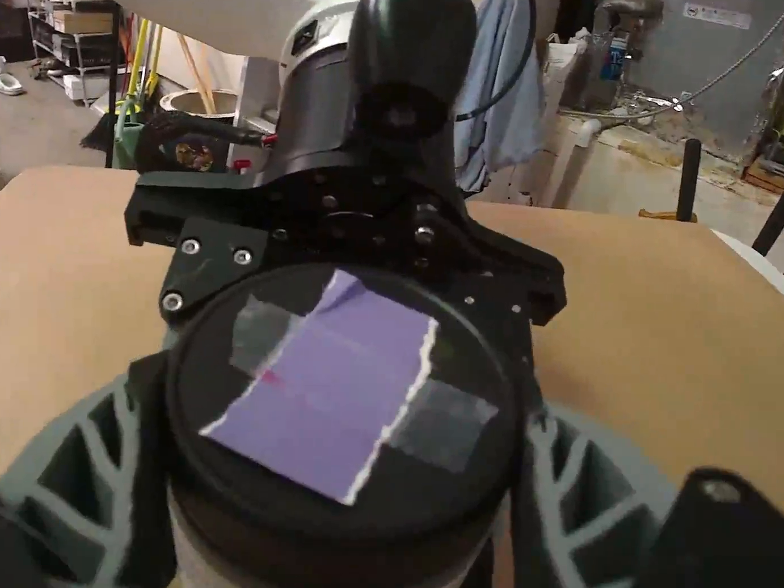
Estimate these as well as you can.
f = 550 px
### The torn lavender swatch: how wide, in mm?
28 mm

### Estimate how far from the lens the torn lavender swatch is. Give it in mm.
100 mm

